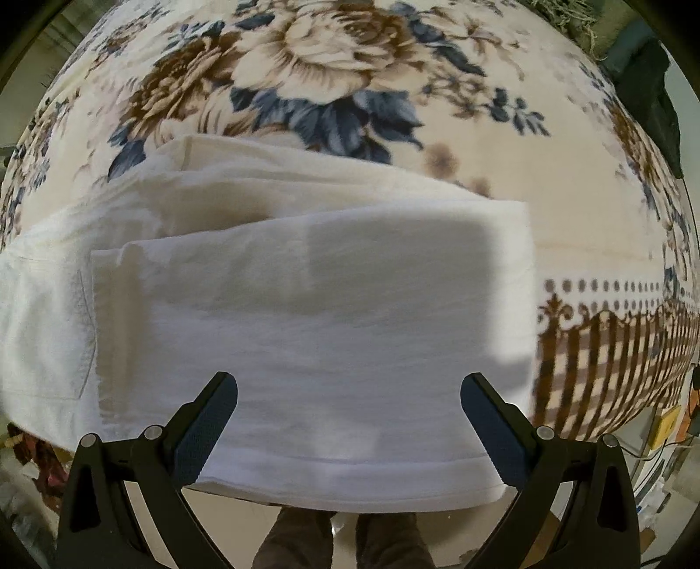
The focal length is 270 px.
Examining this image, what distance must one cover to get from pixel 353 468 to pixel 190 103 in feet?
1.21

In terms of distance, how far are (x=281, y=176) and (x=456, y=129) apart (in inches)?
6.39

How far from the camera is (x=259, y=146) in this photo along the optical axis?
0.615 feet

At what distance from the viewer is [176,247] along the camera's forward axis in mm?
159

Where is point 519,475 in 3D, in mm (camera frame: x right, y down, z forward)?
(50, 53, 54)

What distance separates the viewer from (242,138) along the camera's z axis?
7.44 inches

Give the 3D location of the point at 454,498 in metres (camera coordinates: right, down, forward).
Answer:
(0.085, 0.167, 0.161)

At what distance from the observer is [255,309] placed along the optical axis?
0.530 ft

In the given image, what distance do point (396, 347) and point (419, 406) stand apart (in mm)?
46

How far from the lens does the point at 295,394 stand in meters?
0.16

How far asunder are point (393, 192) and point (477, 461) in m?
0.22

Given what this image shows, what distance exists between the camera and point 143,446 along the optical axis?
5.0 centimetres

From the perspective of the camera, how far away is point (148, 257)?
0.16 m

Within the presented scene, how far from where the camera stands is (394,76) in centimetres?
19.7

